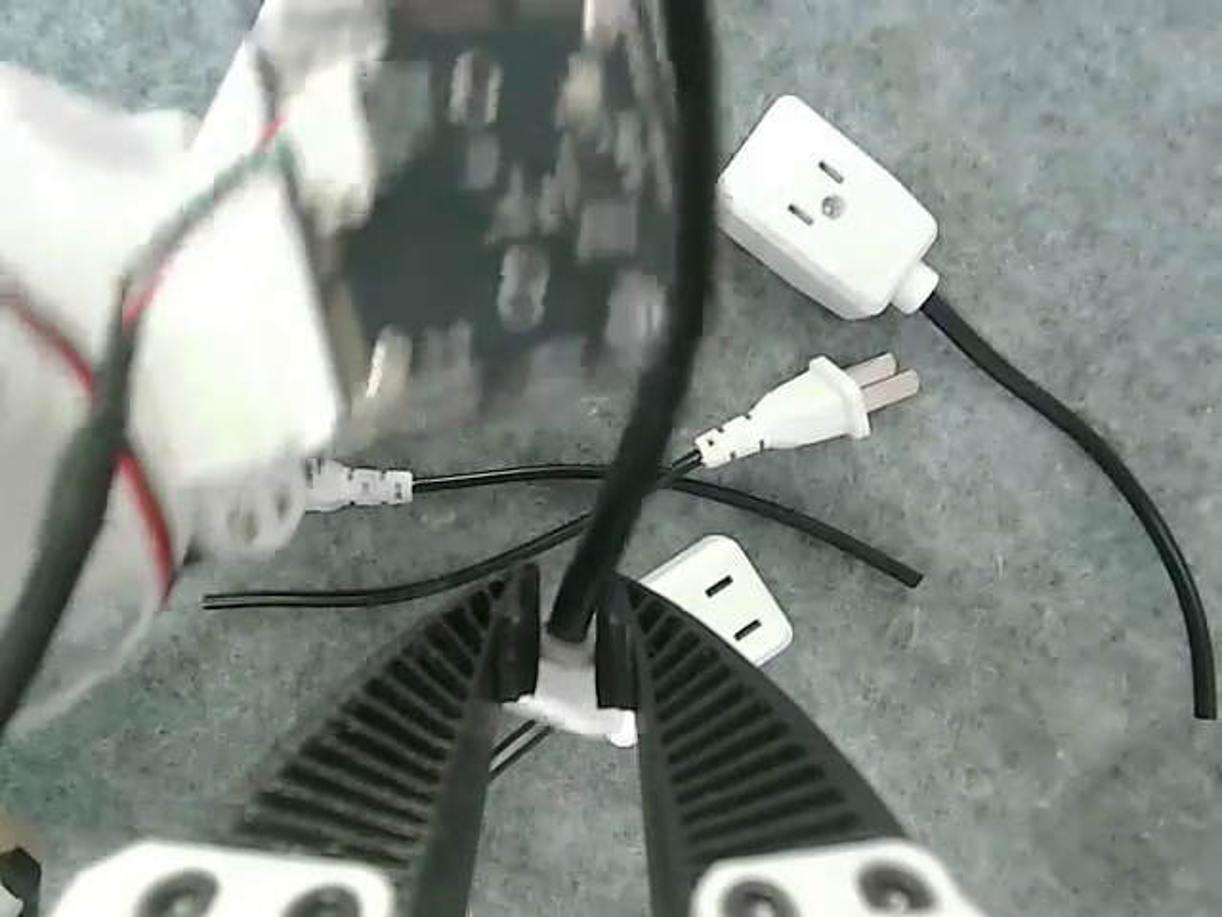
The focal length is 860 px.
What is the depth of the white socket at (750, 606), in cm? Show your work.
True span ≈ 3.1 cm
Opposite edges: (678, 555), (792, 636)
Apparent span = √((792 - 678)² + (636 - 555)²) = 140 px
Distance = focal length · true span / apparent span = 860 · 3.1 / 140 = 19.0 cm
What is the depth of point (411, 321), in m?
0.10
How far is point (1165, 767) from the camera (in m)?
0.22
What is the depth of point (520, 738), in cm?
21.4
